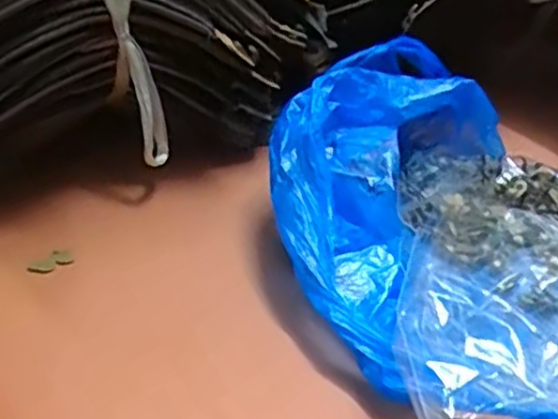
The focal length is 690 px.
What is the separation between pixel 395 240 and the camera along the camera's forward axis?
36.5cm

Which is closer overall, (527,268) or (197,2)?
(527,268)

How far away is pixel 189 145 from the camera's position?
443 mm

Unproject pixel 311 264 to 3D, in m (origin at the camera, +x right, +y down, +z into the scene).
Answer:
(0.016, 0.027, 0.340)

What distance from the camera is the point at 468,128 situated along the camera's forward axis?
452 millimetres

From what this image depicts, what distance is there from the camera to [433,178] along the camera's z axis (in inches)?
16.85

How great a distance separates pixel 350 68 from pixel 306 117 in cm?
4.6

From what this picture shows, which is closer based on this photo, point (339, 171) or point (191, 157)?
point (339, 171)

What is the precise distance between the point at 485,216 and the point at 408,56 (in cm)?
10.9

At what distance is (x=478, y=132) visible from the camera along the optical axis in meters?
0.452

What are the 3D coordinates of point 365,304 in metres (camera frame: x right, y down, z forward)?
(0.043, 0.047, 0.340)

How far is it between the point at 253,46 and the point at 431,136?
13.7cm

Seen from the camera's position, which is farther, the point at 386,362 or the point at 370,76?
the point at 370,76

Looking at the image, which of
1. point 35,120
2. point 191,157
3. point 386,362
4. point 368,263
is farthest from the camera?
point 191,157

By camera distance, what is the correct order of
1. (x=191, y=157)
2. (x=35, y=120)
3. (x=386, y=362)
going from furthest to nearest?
(x=191, y=157)
(x=35, y=120)
(x=386, y=362)

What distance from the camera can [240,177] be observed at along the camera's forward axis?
17.85 inches

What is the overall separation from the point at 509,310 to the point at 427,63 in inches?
6.53

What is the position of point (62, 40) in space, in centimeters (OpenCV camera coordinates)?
(-11.9, -9.3, 38.1)

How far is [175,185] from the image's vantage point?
0.437m

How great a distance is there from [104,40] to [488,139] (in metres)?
0.251

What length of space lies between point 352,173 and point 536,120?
0.937ft

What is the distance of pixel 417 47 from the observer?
16.56 inches

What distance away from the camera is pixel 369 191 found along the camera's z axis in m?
0.366
